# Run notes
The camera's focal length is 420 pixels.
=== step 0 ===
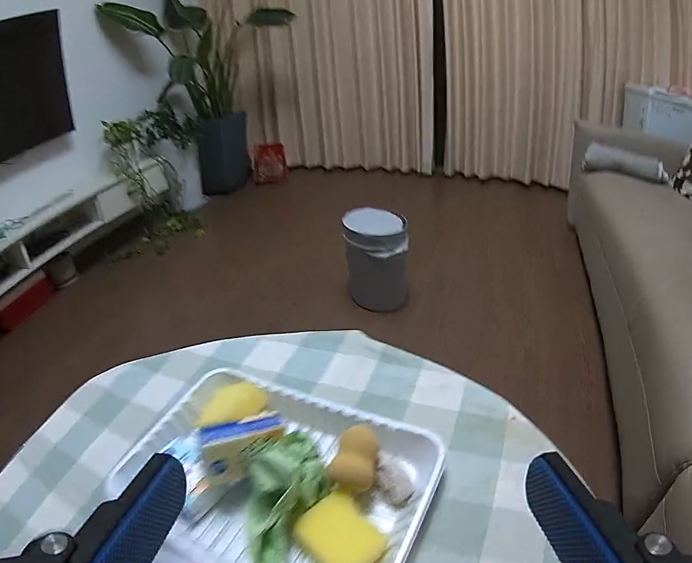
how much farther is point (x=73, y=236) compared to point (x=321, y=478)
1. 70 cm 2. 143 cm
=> 2
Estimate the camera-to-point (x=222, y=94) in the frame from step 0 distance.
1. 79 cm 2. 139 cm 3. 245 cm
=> 3
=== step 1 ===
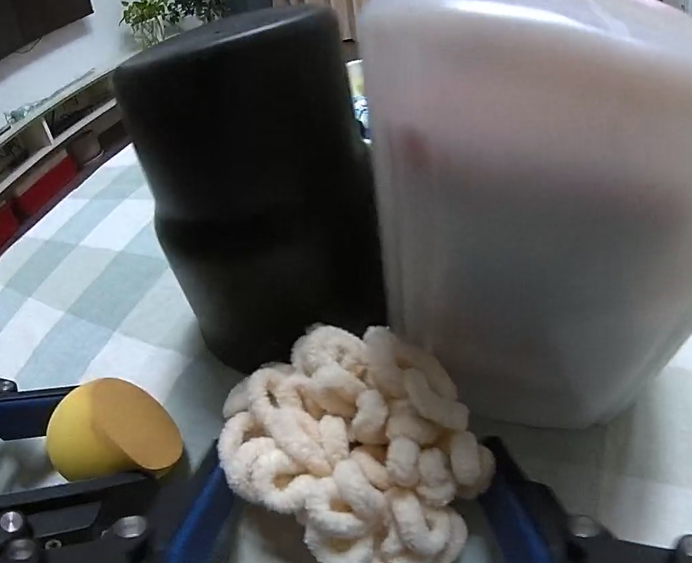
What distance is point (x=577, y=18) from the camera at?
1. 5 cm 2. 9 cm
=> 1
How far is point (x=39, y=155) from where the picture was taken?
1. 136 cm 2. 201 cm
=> 1
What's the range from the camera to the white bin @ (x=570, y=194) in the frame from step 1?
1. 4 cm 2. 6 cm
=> 2
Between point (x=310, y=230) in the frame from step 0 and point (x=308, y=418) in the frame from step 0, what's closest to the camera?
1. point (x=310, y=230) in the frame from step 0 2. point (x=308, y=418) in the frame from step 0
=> 2
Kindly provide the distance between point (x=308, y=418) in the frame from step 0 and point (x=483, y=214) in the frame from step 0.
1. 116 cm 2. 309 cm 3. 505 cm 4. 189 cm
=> 4
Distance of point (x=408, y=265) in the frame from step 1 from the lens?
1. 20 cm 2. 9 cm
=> 2
